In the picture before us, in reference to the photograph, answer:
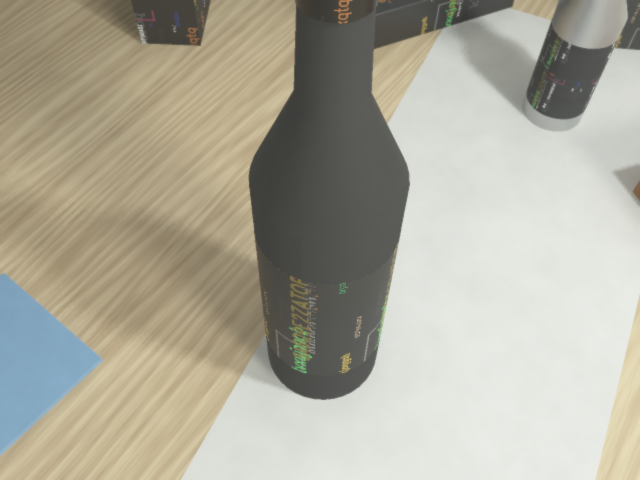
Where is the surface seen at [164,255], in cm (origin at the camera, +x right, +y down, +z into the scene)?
(-11.8, 1.2, 51.5)

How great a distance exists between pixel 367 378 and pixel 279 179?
0.21m

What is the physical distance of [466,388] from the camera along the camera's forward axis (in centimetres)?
45.8

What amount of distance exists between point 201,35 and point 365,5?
45.7 cm

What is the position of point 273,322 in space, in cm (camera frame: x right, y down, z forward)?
(-2.7, 4.8, 39.2)

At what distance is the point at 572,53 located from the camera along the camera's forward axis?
0.53 metres

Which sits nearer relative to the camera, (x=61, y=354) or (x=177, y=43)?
(x=61, y=354)

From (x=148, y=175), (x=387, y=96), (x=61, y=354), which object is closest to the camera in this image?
(x=61, y=354)

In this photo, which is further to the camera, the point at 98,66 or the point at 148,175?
the point at 98,66

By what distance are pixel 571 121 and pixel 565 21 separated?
0.10 meters

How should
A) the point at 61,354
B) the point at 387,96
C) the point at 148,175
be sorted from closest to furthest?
the point at 61,354 < the point at 148,175 < the point at 387,96

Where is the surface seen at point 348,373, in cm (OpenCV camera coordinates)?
(1.8, 8.3, 42.5)

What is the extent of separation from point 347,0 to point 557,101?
39.3 cm

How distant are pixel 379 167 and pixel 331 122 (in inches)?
1.31

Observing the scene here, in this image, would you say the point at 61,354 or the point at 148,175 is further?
the point at 148,175

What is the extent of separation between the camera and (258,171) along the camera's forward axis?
30.6 centimetres

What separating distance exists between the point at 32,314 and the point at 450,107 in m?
0.39

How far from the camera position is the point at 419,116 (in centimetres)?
60.2

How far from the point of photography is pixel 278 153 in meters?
0.29

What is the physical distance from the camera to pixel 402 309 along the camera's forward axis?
49.1cm

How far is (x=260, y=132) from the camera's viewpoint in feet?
1.93

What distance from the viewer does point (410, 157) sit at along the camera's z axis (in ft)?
1.88

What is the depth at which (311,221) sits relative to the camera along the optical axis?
294mm
